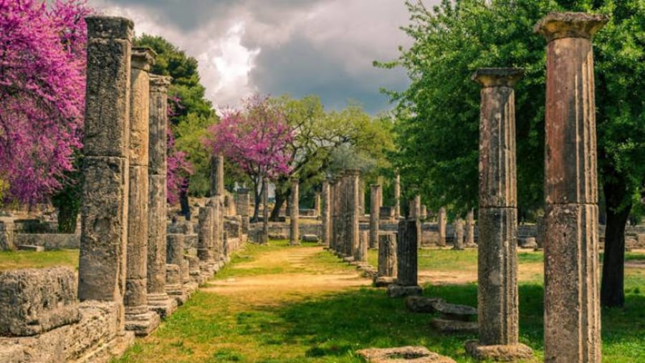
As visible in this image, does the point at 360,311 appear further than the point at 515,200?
Yes

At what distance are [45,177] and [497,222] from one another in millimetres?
16682

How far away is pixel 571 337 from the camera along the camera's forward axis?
21.5 feet

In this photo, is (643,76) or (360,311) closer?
(643,76)

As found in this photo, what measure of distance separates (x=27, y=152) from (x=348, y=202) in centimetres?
1294

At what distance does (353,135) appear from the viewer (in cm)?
4644

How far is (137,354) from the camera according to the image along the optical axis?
910 centimetres

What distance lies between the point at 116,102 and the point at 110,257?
2.27 metres

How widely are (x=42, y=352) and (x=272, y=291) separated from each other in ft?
36.0

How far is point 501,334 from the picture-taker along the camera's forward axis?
9.01 m

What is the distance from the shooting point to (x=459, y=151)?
13.5 meters

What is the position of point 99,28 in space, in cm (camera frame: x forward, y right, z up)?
(927, -333, 229)

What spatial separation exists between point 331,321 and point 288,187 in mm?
33872

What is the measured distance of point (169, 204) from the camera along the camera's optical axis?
148 feet

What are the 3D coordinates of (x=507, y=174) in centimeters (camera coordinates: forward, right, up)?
(932, 278, 11)

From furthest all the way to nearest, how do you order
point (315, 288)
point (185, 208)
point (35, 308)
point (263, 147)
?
point (185, 208) → point (263, 147) → point (315, 288) → point (35, 308)

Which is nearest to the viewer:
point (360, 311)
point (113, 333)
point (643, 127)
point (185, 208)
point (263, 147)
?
point (113, 333)

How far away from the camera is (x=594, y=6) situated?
12102 mm

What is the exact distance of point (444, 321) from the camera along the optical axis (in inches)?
451

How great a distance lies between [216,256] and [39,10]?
10.6 m

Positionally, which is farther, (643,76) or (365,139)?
(365,139)

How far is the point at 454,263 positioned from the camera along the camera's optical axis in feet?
87.8

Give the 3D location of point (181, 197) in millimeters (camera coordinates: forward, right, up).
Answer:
(49594, -11251, -1317)
